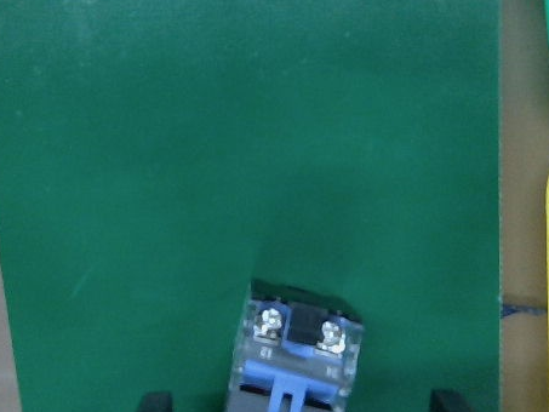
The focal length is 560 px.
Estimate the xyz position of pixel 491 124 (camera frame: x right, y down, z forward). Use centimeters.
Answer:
(6.2, -2.3, 16.1)

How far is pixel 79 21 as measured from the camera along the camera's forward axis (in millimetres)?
153

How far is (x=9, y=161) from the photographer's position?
157mm

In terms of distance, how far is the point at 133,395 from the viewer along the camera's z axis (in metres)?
0.169

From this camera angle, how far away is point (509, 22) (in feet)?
0.742

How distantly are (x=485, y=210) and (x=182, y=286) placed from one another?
0.300 ft

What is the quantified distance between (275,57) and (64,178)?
0.226 ft

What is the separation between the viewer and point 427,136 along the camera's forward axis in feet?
0.528

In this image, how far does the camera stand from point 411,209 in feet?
0.538

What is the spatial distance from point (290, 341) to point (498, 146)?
0.081 meters

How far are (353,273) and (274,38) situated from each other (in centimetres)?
7.1

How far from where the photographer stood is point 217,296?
0.166m

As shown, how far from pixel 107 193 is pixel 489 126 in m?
0.111

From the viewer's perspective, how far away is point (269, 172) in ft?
0.528

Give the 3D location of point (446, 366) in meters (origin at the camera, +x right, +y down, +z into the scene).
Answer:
(0.052, 0.049, 0.171)

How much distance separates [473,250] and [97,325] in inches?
4.47

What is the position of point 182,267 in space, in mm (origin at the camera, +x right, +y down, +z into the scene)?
(-27, 18, 164)

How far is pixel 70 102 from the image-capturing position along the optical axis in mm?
156
